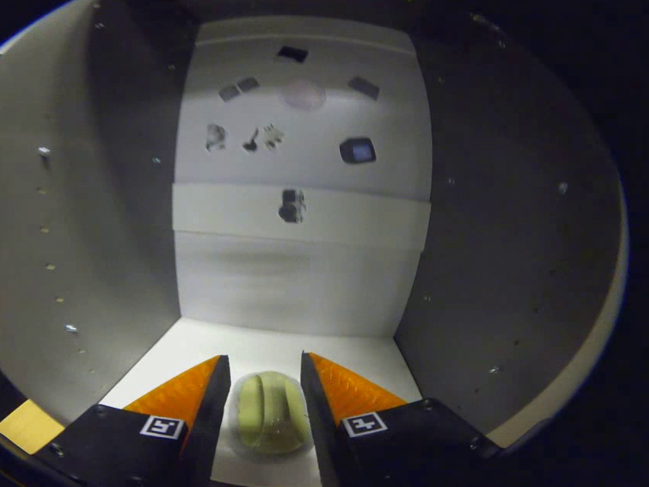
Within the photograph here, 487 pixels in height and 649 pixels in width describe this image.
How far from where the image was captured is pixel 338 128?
0.290 metres

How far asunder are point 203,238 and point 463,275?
0.322 m

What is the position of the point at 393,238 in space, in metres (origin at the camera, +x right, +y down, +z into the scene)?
(0.092, -0.007, 0.328)

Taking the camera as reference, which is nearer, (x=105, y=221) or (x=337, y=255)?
(x=105, y=221)

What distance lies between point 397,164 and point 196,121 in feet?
0.892

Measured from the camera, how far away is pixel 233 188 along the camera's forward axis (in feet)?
0.964

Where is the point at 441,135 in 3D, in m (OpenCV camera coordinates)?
(0.162, -0.159, 0.276)

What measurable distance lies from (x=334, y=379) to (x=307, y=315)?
245 mm

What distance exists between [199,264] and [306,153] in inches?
8.74

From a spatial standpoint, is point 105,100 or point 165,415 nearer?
point 165,415

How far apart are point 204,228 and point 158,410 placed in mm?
278

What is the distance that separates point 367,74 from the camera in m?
0.271

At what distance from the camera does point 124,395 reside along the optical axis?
0.147 metres

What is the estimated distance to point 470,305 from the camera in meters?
0.224

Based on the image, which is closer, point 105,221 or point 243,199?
point 105,221

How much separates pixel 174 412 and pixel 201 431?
0.61 inches

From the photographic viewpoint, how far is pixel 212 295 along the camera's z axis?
1.079 feet

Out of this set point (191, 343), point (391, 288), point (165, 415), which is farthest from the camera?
point (391, 288)

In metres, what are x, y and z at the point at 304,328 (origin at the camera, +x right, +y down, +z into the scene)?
(-0.025, 0.146, 0.356)

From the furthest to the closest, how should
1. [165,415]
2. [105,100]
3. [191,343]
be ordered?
[191,343]
[105,100]
[165,415]

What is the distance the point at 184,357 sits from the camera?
245 mm

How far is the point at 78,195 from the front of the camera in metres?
0.126

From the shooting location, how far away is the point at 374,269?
1.110 ft
